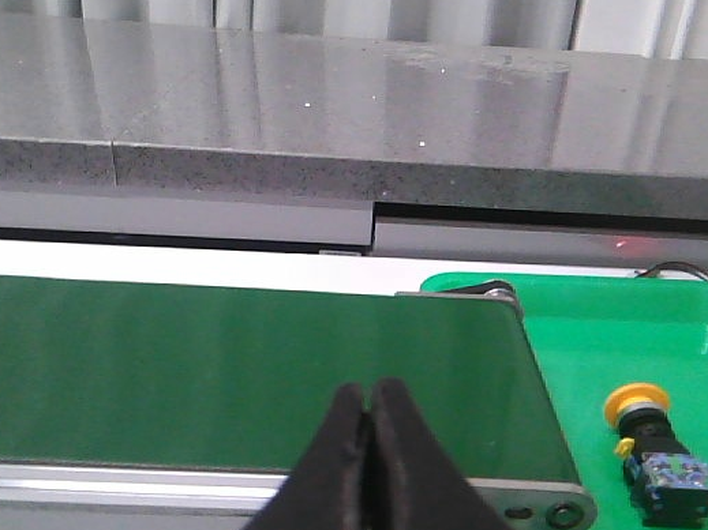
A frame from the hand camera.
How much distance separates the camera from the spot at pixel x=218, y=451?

29.8 centimeters.

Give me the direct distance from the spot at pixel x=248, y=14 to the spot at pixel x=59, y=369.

90.8 centimeters.

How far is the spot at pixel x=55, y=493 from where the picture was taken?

29.2 centimeters.

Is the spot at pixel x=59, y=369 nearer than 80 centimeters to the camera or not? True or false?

True.

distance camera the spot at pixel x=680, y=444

36.8 centimeters.

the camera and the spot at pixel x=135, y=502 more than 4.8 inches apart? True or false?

True.

